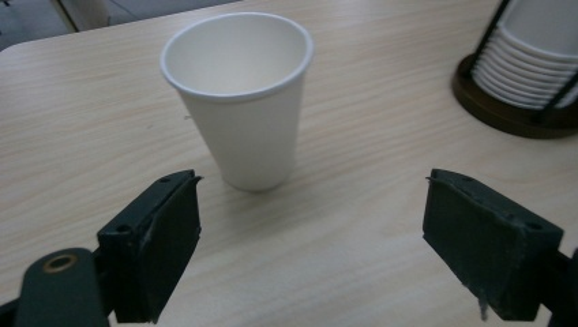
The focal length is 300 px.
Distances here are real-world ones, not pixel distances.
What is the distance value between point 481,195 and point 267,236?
129 mm

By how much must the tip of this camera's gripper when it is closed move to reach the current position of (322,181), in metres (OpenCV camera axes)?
(0.013, 0.007, 0.092)

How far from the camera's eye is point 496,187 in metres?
0.197

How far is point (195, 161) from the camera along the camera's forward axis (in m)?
0.219

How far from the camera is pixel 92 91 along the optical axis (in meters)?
0.275

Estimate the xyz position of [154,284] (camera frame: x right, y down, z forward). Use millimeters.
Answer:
(-31, 28, 68)

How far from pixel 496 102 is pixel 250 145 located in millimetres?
201

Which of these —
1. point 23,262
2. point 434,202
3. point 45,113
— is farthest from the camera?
point 45,113

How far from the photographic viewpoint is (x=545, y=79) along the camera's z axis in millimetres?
203

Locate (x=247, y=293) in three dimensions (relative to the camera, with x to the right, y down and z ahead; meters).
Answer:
(-0.022, 0.071, 0.160)

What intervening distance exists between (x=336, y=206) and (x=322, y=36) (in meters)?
0.214

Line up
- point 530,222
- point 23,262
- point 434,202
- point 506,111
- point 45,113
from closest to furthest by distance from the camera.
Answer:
point 530,222 → point 434,202 → point 23,262 → point 506,111 → point 45,113

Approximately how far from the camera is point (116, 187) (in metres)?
0.206

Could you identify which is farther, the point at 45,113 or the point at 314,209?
the point at 45,113

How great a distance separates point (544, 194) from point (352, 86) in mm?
161

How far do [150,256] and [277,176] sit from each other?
13.2 cm

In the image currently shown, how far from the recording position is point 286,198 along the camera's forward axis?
0.197 metres

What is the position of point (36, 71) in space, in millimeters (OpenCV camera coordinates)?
(-258, -94, 300)

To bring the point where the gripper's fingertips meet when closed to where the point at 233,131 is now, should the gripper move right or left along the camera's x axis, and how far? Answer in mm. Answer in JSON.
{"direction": "left", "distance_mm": 37}

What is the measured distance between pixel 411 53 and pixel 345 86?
88 millimetres

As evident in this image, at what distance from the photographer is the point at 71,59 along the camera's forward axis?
31.3 centimetres

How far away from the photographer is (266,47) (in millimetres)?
175

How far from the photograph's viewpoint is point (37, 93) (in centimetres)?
27.7

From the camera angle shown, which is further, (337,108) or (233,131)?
(337,108)

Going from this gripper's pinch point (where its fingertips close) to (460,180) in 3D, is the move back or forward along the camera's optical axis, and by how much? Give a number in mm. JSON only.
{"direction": "back", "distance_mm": 36}

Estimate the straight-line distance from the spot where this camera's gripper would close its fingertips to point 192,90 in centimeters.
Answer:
6.5

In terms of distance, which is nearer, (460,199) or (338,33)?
(460,199)
